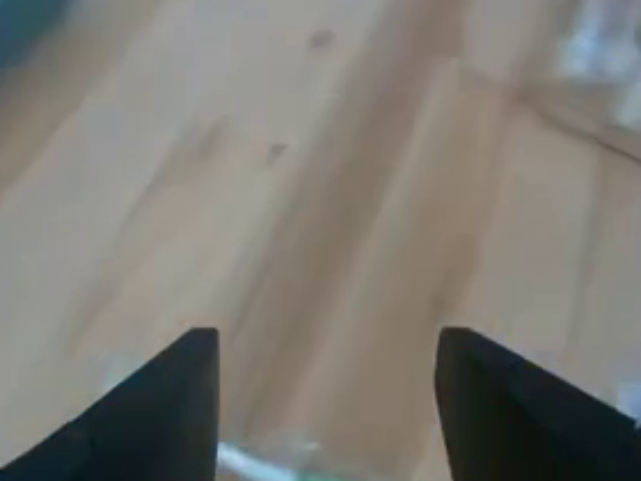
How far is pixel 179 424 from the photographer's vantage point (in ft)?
0.24

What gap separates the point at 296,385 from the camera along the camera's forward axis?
0.846 ft

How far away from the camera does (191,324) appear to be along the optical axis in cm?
26.0

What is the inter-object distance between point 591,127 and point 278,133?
0.16 m

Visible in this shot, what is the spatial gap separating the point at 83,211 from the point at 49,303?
4.0 cm

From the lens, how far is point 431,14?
389 millimetres

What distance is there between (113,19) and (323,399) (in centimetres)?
19.7

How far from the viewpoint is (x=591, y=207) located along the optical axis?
13.44 inches

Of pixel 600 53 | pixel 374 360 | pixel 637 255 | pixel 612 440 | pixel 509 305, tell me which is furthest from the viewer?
pixel 600 53

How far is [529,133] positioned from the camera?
0.36 metres

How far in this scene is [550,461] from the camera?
75 mm

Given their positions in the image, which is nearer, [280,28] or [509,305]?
[509,305]

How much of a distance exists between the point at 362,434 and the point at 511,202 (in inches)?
5.17

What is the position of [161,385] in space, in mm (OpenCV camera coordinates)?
(-18, 16, 82)

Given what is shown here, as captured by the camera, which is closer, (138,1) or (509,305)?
(509,305)

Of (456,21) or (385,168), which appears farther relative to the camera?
(456,21)

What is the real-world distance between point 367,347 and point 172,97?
135mm

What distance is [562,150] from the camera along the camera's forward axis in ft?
1.17

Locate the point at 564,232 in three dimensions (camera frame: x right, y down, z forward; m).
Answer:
(0.105, -0.004, 0.329)

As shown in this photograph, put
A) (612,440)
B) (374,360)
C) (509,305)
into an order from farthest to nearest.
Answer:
(509,305) > (374,360) > (612,440)

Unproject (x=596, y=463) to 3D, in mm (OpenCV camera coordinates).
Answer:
(25, 20, 69)

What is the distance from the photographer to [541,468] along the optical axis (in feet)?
0.25

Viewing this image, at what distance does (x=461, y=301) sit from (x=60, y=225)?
0.16 m
